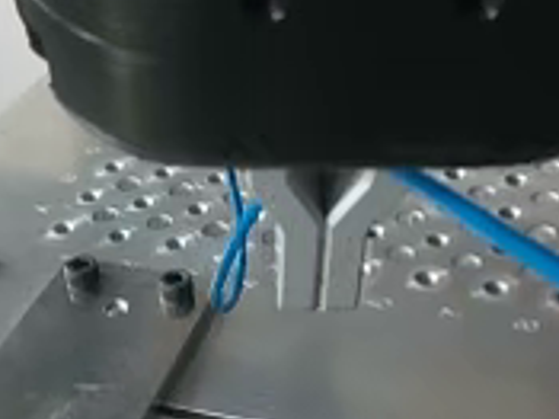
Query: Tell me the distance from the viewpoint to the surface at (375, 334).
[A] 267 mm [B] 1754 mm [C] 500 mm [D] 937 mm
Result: A
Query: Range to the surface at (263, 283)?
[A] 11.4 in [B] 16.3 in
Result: A
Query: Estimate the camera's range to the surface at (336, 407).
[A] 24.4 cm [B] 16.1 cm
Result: A
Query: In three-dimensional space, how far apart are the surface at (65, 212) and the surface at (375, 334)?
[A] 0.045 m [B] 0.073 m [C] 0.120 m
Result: C
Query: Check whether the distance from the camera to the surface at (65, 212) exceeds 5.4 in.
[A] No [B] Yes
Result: B
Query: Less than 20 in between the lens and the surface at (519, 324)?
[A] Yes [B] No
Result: A
